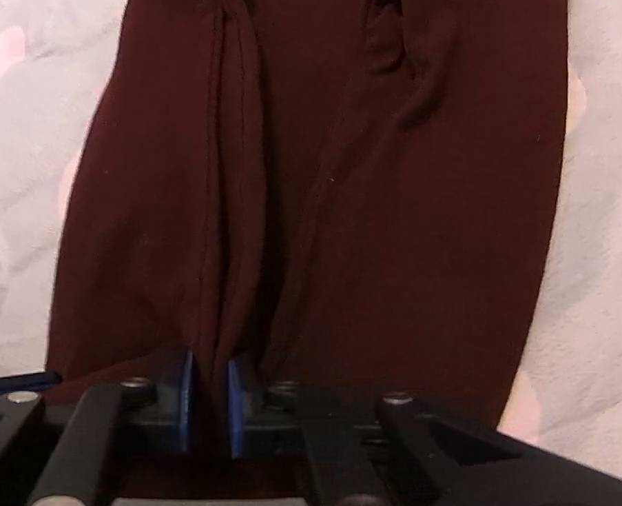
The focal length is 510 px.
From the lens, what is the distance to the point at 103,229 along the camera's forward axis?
177 millimetres

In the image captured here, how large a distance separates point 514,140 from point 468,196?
32 mm

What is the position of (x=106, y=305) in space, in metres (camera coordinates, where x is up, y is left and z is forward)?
(-0.018, 0.068, 0.163)

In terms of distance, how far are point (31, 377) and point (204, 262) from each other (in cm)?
7.4

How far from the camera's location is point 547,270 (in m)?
0.18

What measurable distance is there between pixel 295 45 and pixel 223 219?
10.6cm

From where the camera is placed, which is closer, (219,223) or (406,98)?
(219,223)

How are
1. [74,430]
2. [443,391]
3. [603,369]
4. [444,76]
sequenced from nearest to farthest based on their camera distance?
[74,430], [443,391], [603,369], [444,76]

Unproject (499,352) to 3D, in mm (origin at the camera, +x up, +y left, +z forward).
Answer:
(-29, -56, 143)

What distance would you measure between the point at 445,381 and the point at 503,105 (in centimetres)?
11.0

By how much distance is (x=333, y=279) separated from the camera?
0.15 meters

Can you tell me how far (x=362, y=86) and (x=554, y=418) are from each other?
14.6cm

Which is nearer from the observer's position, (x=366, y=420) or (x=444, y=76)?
(x=366, y=420)

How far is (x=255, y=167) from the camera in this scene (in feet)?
0.58

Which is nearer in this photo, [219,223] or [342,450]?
[342,450]

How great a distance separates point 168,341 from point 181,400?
0.06m

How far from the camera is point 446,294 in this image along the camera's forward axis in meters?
0.15

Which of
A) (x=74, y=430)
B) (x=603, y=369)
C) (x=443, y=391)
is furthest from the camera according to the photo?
(x=603, y=369)

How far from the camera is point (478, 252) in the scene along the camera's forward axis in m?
0.16

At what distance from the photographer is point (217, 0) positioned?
22.1 centimetres

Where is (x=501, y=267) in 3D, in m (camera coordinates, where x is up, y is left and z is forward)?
(-0.005, -0.063, 0.162)

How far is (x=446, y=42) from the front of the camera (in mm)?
198

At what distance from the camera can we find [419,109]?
0.612 feet
